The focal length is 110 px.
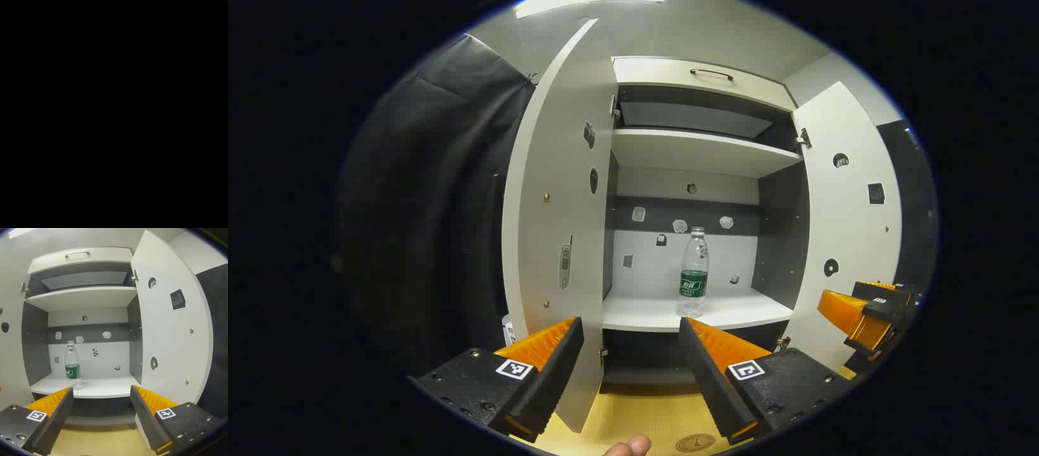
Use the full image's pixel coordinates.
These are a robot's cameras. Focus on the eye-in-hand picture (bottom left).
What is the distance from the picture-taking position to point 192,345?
0.157m

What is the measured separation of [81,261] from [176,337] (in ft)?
1.532

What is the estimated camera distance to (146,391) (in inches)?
4.83

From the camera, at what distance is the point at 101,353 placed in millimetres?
653

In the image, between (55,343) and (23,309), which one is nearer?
(23,309)

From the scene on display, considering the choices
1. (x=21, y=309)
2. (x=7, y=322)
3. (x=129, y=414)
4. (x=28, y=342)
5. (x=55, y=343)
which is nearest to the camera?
(x=7, y=322)

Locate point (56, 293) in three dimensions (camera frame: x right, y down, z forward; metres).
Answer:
(-0.223, -0.226, 0.354)

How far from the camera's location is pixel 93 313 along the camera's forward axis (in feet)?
2.140

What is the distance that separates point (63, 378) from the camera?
1.774ft

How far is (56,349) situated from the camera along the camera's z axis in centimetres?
61.6

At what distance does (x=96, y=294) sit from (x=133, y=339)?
317 mm

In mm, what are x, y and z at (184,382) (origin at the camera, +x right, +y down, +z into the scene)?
(140, 87, 166)

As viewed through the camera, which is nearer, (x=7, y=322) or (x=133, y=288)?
(x=7, y=322)

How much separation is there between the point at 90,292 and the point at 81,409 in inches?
27.49

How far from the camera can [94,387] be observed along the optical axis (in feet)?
1.454

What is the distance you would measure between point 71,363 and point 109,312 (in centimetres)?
42.4

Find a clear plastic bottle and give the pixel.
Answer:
(72,365)

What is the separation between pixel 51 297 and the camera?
378mm
